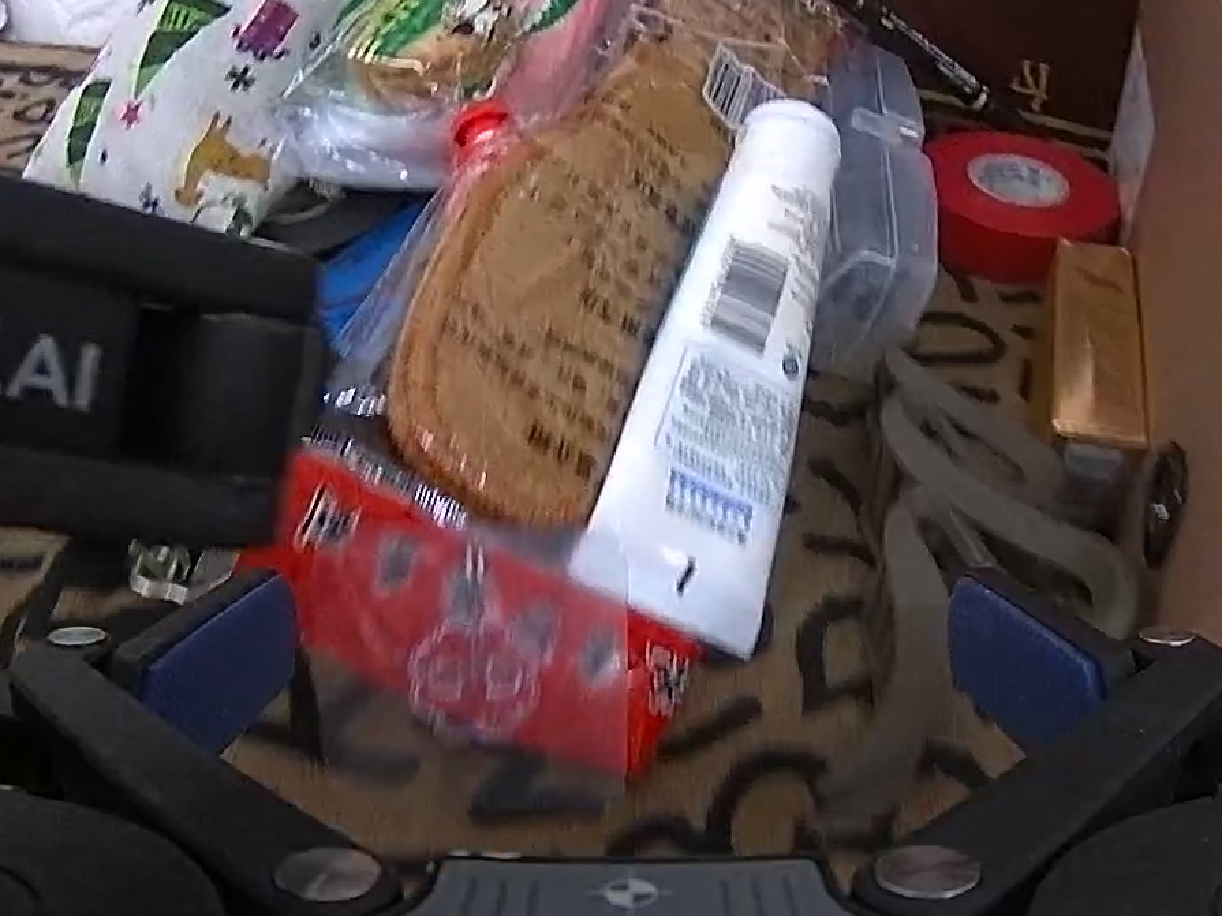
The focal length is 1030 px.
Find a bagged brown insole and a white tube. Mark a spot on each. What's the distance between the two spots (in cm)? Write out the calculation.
Bagged brown insole: pixel (560, 265), depth ≈ 23.0 cm
White tube: pixel (718, 362), depth ≈ 22.4 cm
Difference across the image ≈ 4.1 cm
Depth difference = 23.0 − 22.4 = 0.6 cm
Distance = √(difference across the image² + depth difference²) = √(4.1² + 0.6²) = 4.1 cm
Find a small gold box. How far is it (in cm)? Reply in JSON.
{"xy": [1099, 336], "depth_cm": 24.4}
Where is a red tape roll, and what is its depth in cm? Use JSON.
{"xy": [1017, 199], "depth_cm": 31.8}
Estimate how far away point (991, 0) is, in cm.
35.4
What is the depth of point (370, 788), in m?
0.18
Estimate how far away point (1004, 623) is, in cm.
10.8
